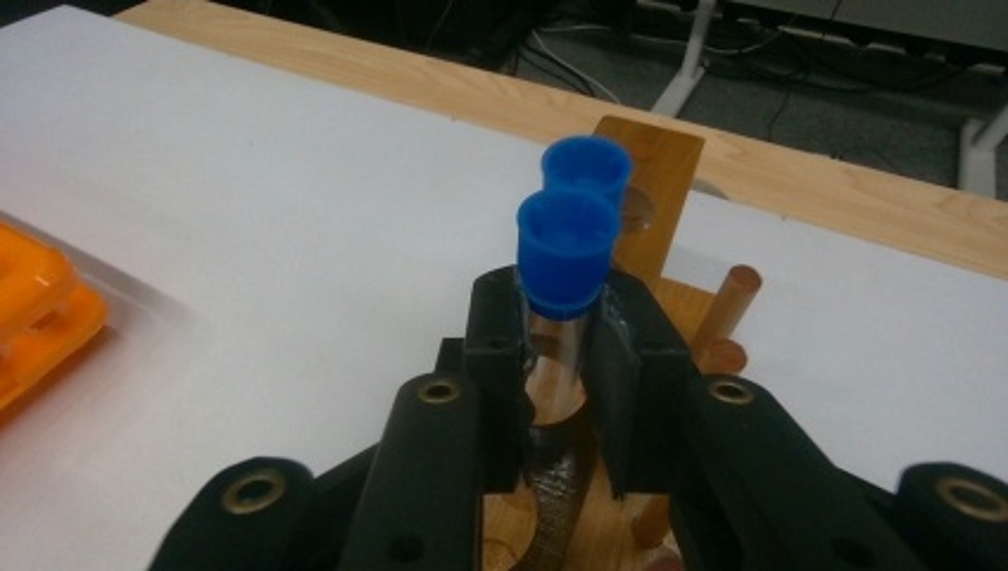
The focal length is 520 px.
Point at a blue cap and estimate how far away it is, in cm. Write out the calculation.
Location: (569, 220)
Endpoints: (568, 191), (568, 317)
Span in the image = 317 − 191 = 126 px
True span ≈ 1.9 cm
Distance = focal length × true span / span in the image = 520 × 1.9 / 126 = 7.8 cm
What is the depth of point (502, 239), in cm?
26.0
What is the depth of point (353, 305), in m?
0.23
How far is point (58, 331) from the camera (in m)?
0.20
